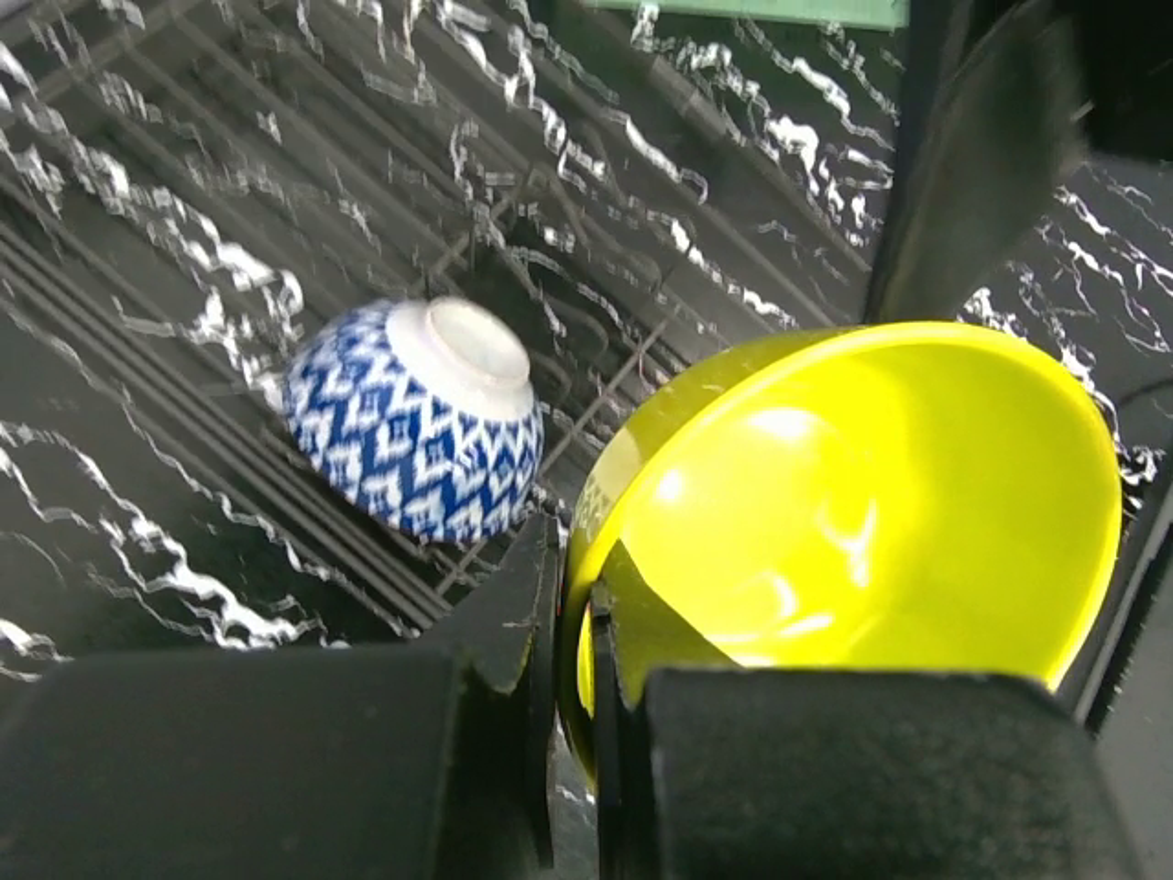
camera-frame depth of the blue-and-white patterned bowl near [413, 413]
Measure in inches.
approximately 10.3 in
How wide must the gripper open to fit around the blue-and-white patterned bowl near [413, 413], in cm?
approximately 9.9 cm
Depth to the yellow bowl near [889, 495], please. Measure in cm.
approximately 16.6 cm
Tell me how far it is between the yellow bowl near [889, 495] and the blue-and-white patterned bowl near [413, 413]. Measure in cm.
approximately 16.7 cm
